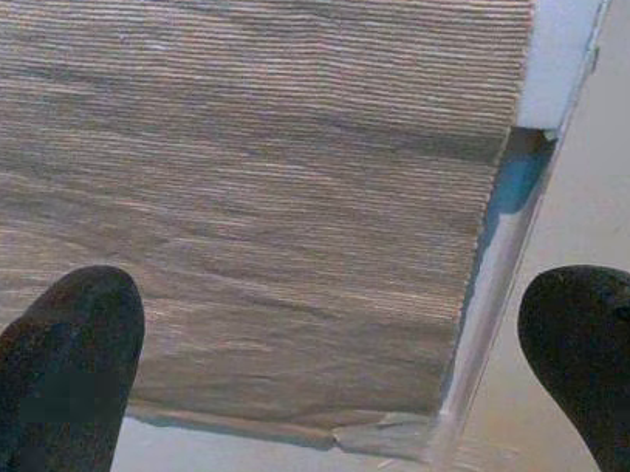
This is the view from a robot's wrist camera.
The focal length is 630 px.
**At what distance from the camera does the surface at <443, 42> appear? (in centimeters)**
about 15.5cm

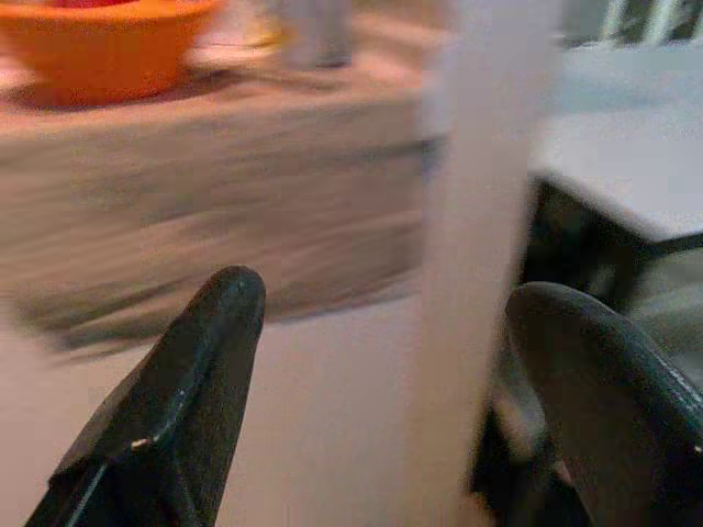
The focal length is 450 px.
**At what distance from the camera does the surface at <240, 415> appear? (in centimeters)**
about 8.7cm

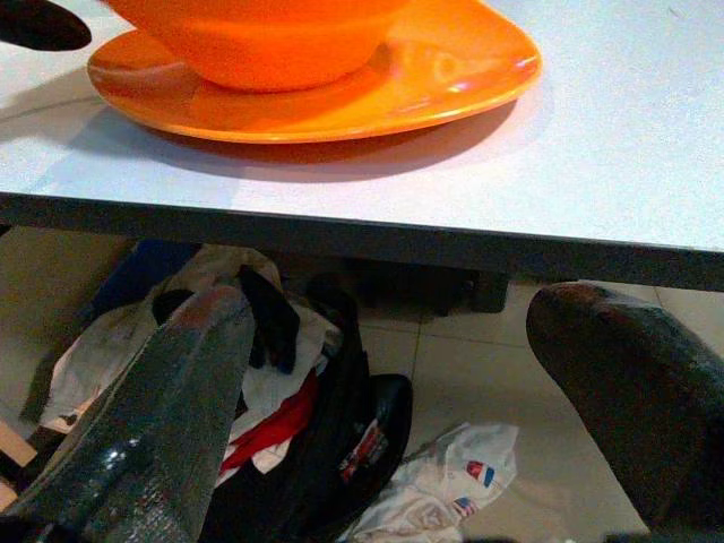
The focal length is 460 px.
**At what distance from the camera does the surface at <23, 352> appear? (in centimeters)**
about 67.1cm

